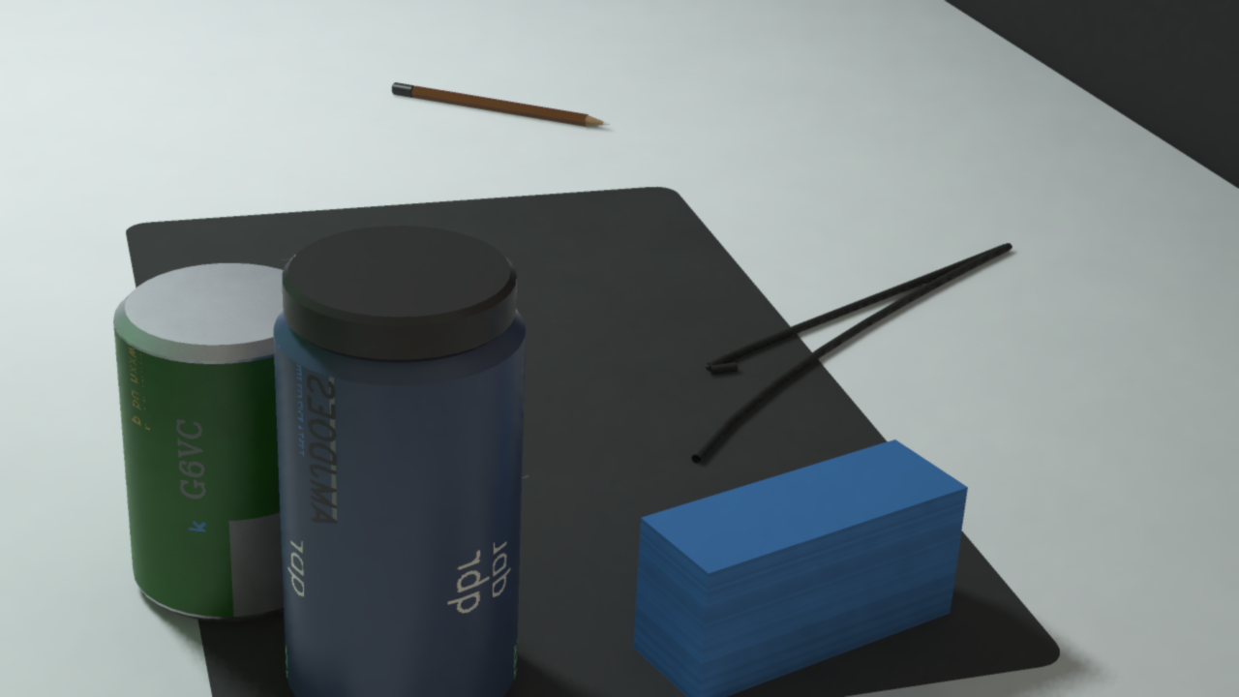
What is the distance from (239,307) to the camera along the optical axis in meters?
0.67

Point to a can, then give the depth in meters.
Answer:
(202,439), 0.658 meters

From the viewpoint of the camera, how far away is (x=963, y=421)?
0.86 meters

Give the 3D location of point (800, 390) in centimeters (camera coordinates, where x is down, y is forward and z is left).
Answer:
(1.9, 87.5, -8.1)

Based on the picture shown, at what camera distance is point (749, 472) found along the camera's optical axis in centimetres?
80.8

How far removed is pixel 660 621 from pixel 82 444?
0.27m

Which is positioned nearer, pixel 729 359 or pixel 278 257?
pixel 729 359

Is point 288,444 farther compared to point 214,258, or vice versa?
point 214,258

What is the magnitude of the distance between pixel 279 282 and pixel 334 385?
0.12 m

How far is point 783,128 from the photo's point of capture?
118.1 cm

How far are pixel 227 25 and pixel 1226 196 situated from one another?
2.138ft

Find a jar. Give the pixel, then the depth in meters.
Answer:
(400, 465), 0.589 meters

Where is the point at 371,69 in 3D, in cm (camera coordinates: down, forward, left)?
(-17.7, 124.5, 15.8)

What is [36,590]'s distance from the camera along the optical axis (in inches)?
27.91

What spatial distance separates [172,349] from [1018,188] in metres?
0.60

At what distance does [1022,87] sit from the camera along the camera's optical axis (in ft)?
4.17

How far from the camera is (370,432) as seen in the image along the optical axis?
1.916 feet

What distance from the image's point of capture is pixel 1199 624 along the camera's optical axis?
28.47 inches

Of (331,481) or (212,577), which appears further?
(212,577)
